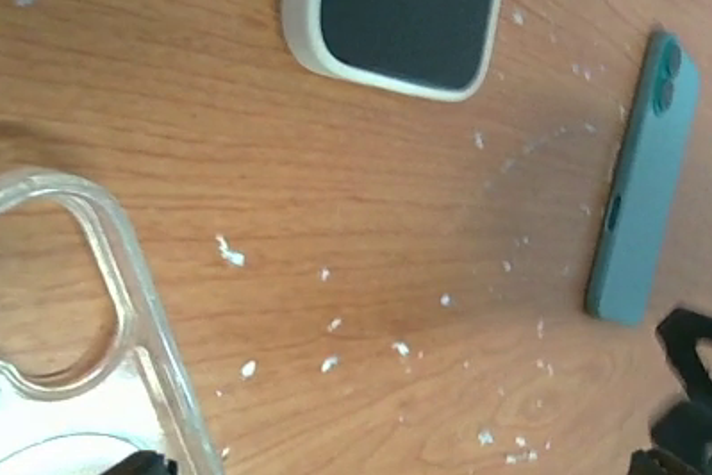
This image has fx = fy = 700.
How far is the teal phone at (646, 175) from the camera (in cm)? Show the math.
Physical size ~ 14.1 cm
Opposite edges: (610, 320), (679, 45)
Size in the image = sqrt((679 - 610)**2 + (320 - 45)**2) = 284 px
Distance = focal length * physical size / size in the image = 700 * 14.1 / 284 = 34.8 cm
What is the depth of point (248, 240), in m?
0.168
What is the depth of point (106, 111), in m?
0.134
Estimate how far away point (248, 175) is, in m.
0.164
